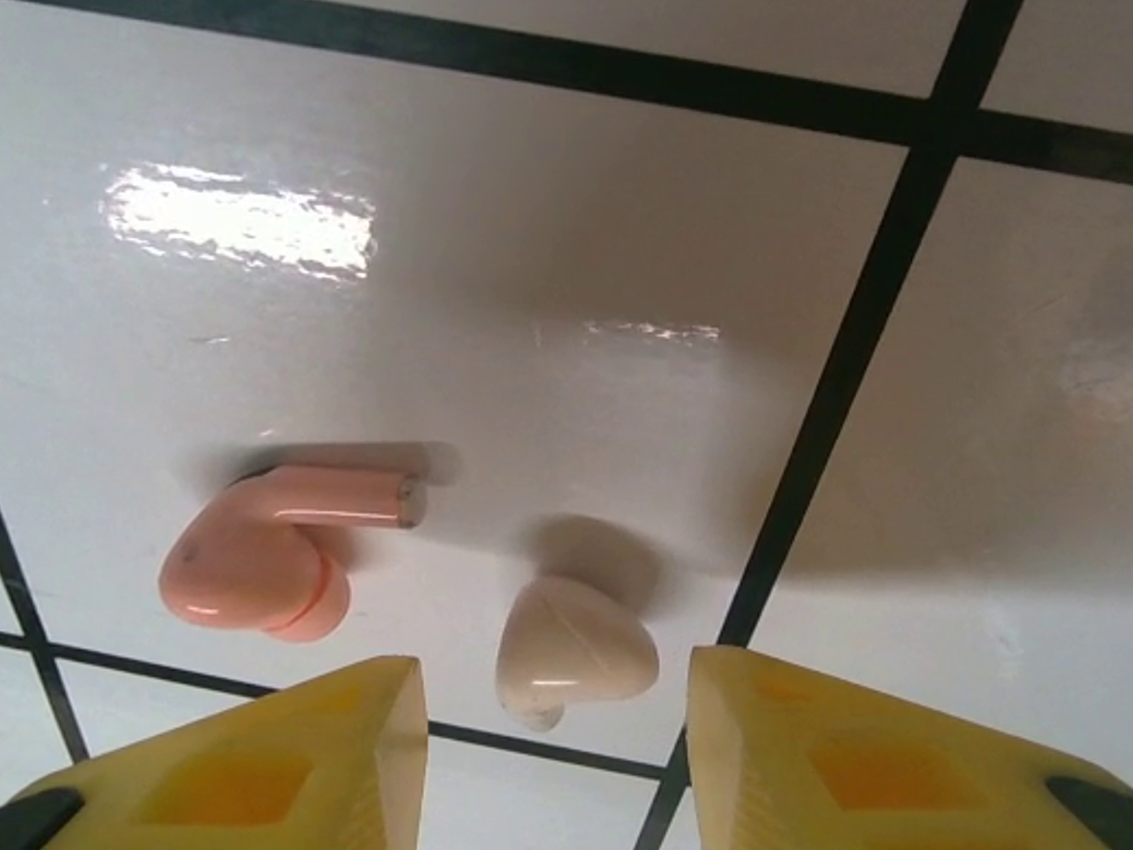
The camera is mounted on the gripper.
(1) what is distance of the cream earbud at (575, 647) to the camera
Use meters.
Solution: Approximately 0.095 m
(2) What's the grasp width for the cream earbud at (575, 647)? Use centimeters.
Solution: Approximately 1.8 cm
